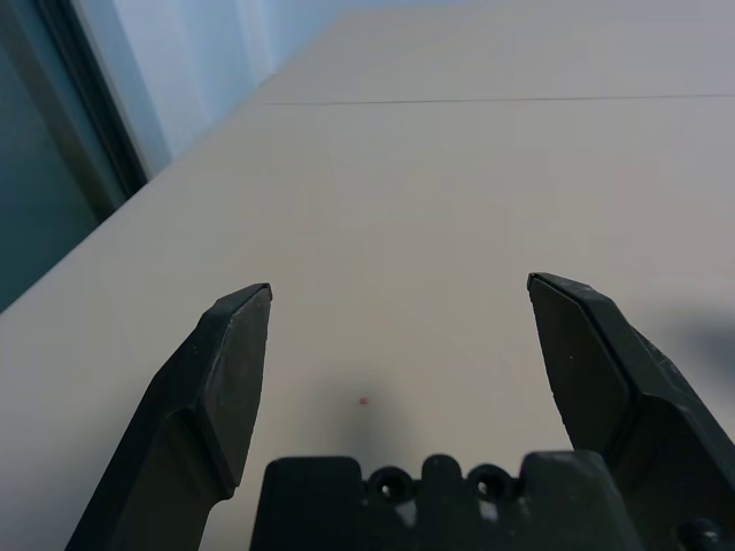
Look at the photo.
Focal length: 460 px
Estimate how far pixel (671, 424) lies from pixel (502, 326) in the physical scene.
Pixel (502, 326) and pixel (671, 424) are 15.1 centimeters apart.
What's the camera's distance to pixel (436, 327)?
Judging by eye, pixel (436, 327) is 22.5 centimeters from the camera.
Along the viewing direction, how far away is pixel (82, 472)?
Pixel (82, 472) lies at roughly 17.5 centimeters from the camera.
